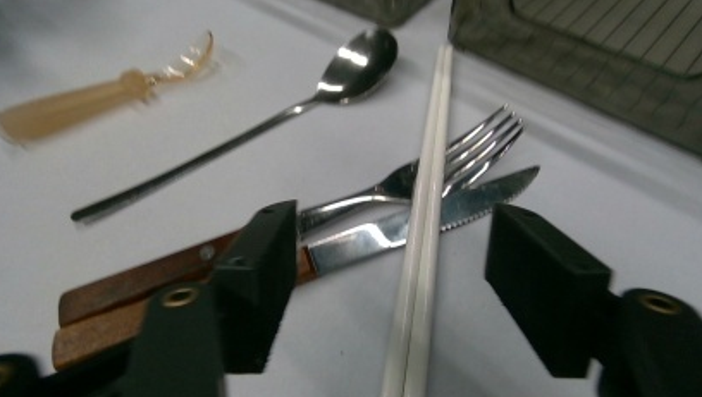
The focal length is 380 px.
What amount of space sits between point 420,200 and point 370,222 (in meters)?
0.023

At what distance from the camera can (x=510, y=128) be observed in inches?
6.39

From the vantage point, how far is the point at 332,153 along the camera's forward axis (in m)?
0.182

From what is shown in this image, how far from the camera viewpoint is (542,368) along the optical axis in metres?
0.120

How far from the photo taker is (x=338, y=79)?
0.197 metres

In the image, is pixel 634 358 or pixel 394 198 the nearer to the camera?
pixel 634 358

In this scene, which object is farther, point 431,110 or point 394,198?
point 431,110

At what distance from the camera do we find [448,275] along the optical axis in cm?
14.2

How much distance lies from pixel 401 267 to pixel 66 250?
153mm

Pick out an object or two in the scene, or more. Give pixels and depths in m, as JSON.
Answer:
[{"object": "serrated knife", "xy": [482, 200], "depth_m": 0.157}, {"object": "fork", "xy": [479, 143], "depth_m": 0.168}, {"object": "metal spoon", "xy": [353, 62], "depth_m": 0.194}]

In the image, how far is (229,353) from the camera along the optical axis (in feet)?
0.228

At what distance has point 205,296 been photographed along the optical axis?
65mm

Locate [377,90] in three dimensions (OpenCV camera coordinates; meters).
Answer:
(0.015, -0.059, 0.203)

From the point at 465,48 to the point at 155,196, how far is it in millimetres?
181

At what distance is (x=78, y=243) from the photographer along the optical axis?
17.4cm

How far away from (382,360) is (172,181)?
0.431 ft

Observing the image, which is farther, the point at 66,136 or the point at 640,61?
the point at 66,136

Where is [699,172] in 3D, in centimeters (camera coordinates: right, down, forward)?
(14.3, -1.1, 15.0)
